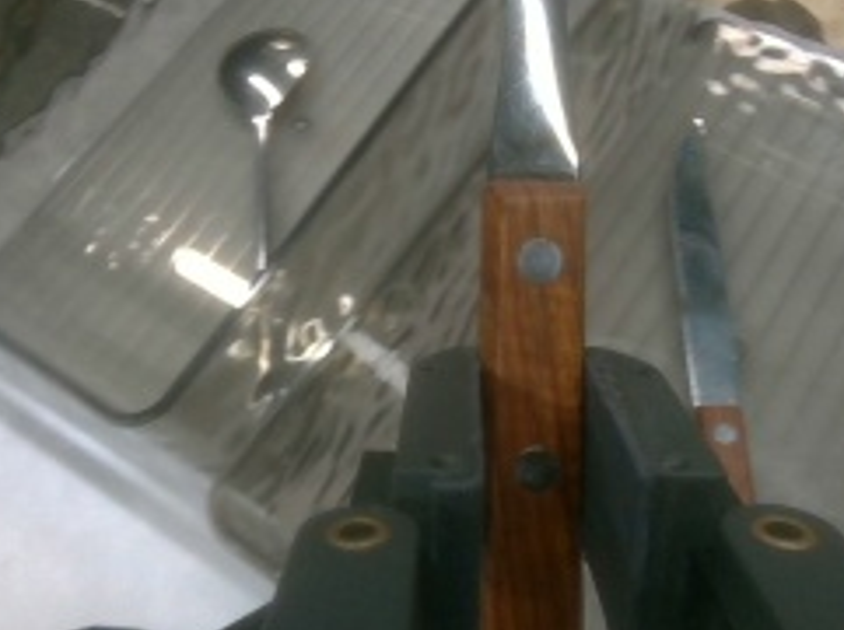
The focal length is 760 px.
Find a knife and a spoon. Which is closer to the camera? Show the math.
Knife: pixel (530, 267), depth ≈ 8.3 cm
Spoon: pixel (264, 68), depth ≈ 30.7 cm
Depths: 8.3 < 30.7
Closer to the camera: knife
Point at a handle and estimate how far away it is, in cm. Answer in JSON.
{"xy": [723, 418], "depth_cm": 22.5}
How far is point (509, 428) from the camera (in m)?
0.087
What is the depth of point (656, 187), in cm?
26.9
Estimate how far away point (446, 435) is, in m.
0.077
